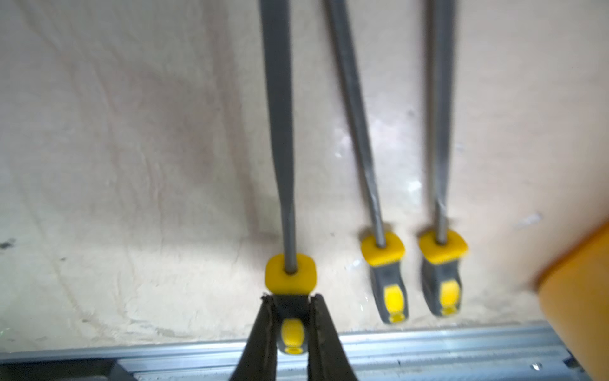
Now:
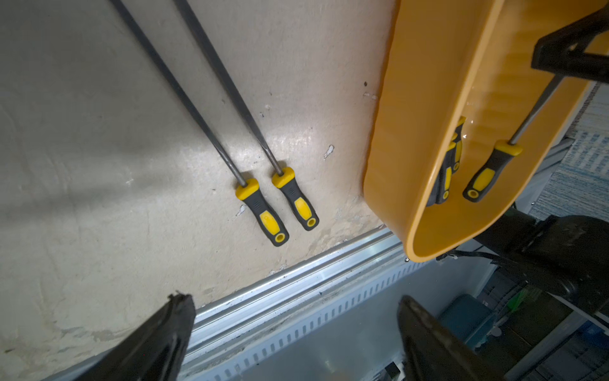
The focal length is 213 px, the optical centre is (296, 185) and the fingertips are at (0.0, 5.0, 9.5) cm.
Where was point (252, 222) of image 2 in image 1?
[360, 280]
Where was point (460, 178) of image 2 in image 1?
out of view
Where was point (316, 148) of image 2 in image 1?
[512, 212]
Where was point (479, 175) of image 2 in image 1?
out of view
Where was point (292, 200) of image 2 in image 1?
[439, 280]
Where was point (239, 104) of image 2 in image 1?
[438, 129]
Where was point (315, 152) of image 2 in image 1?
[505, 217]
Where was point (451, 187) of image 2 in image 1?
out of view
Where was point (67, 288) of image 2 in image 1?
[141, 289]
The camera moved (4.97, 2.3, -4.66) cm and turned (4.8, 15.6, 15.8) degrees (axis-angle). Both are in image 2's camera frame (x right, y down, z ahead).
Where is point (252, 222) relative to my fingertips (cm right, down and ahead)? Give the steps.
Match in image 1: (360, 280)
Lens distortion: small
With the camera's turn undone = (360, 280) rotated by (-4.8, -15.6, -15.8) degrees = (327, 283)
Disparity in x = 327 - 252 = 75 px
Pixels from centre = 327 - 296 = 31 px
Depth = (focal length * move right - pixels from centre * move ahead) / disparity = (213 * 4.97 - 31 * (-4.66)) / 75 = (1058.61 - (-144.46)) / 75 = 1203.07 / 75 = 16.0 cm
Right of the camera ~ -3.3 cm
Down from the camera ~ 2.6 cm
From the fingertips = (right, down, depth) - fingertips = (-3.3, 2.6, 16.0) - (0.0, 5.0, 9.5) = (-3.3, -2.4, 6.5) cm
If I closed now, would that point be between the fingertips? no
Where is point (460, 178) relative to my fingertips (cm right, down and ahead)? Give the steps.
Match in image 1: out of view, so can't triangulate
Estimated depth ~ 23.2 cm
Right of the camera ~ 18.0 cm
Down from the camera ~ -0.7 cm
From the fingertips = (right, down, depth) - fingertips = (18.0, -0.7, 23.2) - (0.0, 5.0, 9.5) = (18.0, -5.7, 13.7) cm
If I closed now, would that point be between the fingertips? no
